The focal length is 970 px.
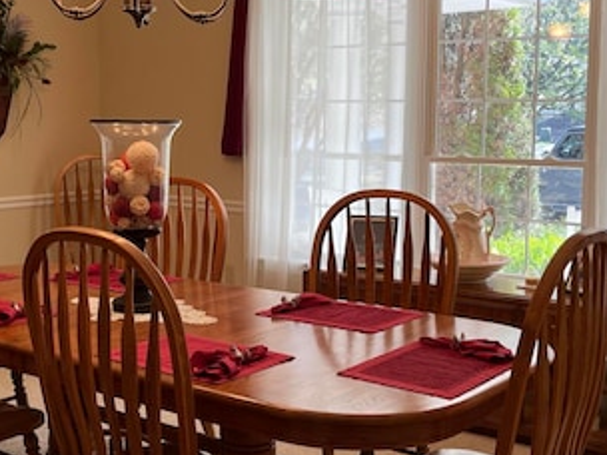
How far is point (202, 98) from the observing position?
5.18 m

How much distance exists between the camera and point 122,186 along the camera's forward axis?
8.79 ft

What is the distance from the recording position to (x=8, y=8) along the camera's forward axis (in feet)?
16.6

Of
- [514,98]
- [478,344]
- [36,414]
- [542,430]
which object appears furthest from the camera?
[514,98]

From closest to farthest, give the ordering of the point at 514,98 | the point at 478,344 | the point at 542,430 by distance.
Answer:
the point at 542,430 → the point at 478,344 → the point at 514,98

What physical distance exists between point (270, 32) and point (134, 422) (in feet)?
10.1

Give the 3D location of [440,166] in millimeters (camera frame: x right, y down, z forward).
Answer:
(618, -277, 4398)

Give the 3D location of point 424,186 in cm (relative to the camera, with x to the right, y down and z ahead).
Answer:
(55, -19, 441)

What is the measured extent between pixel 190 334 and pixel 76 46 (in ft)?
11.1

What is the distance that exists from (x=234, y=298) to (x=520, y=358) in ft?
4.40

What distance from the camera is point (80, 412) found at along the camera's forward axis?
2.11 metres

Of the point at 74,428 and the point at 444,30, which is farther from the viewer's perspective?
the point at 444,30

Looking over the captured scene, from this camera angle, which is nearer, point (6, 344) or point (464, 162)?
point (6, 344)

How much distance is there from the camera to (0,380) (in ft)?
15.1

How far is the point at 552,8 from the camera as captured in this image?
4051 millimetres

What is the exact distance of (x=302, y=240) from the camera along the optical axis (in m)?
4.77

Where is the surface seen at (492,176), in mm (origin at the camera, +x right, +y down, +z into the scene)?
(827, -225, 4274)

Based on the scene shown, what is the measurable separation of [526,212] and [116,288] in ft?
6.41

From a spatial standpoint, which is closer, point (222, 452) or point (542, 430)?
point (542, 430)

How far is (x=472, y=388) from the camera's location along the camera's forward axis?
2.12 meters

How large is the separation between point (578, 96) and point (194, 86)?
2.10m

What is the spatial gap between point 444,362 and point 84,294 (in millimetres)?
873

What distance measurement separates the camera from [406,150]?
14.5ft
